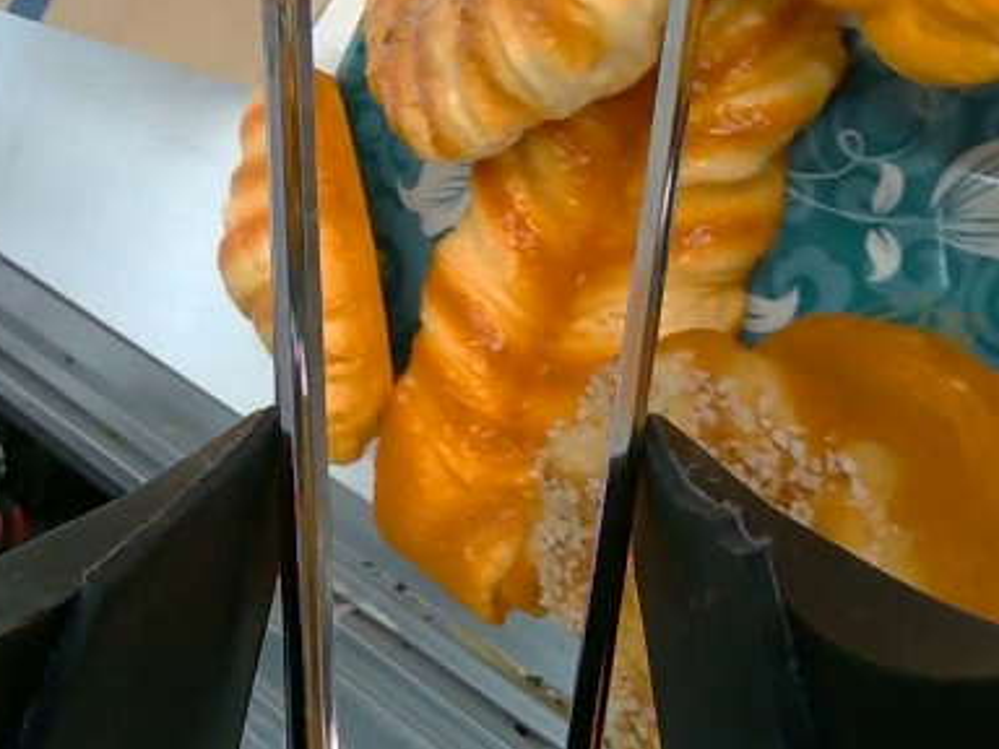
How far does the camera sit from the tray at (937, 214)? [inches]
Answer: 11.3 inches
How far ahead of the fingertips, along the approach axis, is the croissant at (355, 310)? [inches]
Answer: 4.9 inches
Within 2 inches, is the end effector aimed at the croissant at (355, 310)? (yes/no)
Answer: No
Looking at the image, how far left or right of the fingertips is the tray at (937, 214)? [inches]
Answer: 5.1 inches right
